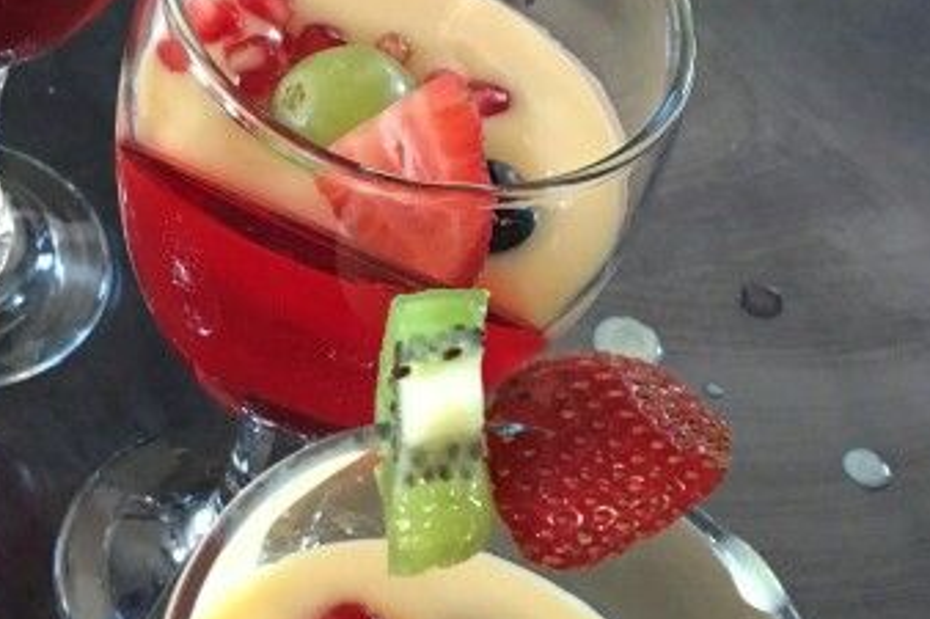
Estimate the distance between the camera and the kiwi slice at 433,430. -> Approximately 39.7 centimeters.
Is the dessert in glass at 361,163 nearer than 20 centimeters to the camera or not? -> nope
Can you tell how far point 477,485 is from the camera? -> Looks like 39.8 centimeters.
is point 826,350 closer than 92 centimeters to the camera -> yep
Please tell me the depth of point 9,559 as seen from the camera. -> 52.0 centimeters, roughly.
The kiwi slice at 433,430 to the dessert in glass at 361,163, how far? -> I get 7.2 centimeters.
Tell me how far into the scene point 843,394 sits, measured from the camera. -> About 55.6 centimeters from the camera.
